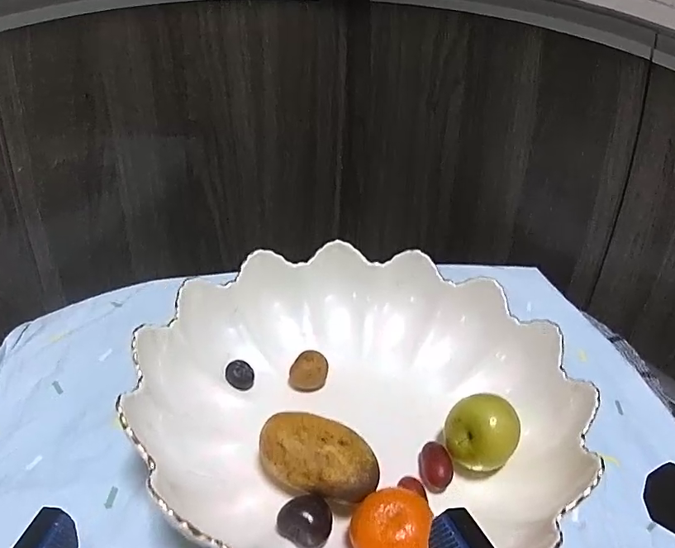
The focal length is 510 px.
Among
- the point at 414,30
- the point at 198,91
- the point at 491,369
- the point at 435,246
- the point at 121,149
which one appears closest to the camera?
the point at 491,369

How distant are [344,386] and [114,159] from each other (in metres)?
0.315

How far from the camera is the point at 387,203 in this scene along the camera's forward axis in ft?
2.270

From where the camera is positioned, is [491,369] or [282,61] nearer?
[491,369]

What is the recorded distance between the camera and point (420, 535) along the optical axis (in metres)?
0.219

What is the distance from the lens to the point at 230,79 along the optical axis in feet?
1.731

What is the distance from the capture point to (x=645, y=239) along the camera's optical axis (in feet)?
1.503

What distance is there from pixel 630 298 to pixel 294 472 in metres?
0.427

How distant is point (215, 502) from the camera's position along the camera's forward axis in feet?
0.803

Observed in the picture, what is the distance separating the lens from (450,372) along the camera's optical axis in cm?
36.6

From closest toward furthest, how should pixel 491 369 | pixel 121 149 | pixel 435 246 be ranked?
1. pixel 491 369
2. pixel 121 149
3. pixel 435 246

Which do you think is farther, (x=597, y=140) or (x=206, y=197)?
(x=206, y=197)

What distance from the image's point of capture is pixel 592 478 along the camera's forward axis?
0.223m

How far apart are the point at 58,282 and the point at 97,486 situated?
0.269 m

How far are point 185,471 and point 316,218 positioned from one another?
52.0 centimetres

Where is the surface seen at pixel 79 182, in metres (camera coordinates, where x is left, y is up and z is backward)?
(0.240, 0.097, -0.437)

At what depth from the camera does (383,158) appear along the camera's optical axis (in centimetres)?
66.8

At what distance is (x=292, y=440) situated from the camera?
0.859ft

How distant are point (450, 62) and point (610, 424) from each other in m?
0.415

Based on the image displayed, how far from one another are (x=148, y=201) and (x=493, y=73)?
0.400 metres

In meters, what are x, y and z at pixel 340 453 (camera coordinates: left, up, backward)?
(-0.003, -0.094, -0.256)

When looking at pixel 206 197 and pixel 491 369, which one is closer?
pixel 491 369

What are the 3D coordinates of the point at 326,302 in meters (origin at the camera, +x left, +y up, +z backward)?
(0.008, -0.022, -0.387)
